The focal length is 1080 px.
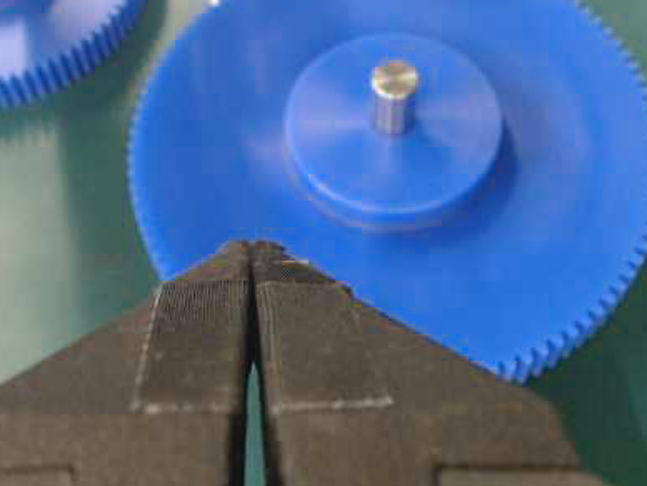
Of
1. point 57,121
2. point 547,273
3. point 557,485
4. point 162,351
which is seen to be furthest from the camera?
point 57,121

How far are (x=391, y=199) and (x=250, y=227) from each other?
37 millimetres

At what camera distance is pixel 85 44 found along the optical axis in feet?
1.123

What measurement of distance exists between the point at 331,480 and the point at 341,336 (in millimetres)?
26

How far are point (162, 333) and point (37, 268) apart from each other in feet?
0.702

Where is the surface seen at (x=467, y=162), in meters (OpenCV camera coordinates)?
(0.037, -0.021, 0.284)

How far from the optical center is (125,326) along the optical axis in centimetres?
11.5

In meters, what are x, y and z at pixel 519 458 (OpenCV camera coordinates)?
(0.015, 0.017, 0.086)

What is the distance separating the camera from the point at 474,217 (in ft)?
0.940

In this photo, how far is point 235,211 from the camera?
288 mm

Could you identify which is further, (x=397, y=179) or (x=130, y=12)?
(x=130, y=12)

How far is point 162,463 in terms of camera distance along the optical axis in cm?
8.6

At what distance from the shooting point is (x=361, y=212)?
0.280m

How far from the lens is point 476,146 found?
286 mm

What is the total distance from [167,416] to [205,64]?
225 millimetres

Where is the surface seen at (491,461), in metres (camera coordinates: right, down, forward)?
(0.013, 0.017, 0.086)

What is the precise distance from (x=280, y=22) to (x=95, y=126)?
70 mm

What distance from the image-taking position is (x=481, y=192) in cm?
29.0

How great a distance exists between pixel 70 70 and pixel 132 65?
20 millimetres

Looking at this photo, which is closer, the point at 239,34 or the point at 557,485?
the point at 557,485

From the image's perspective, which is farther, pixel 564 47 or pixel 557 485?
pixel 564 47

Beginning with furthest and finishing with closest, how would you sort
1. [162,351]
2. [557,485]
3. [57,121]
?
[57,121]
[162,351]
[557,485]

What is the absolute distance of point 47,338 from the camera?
1.004 ft
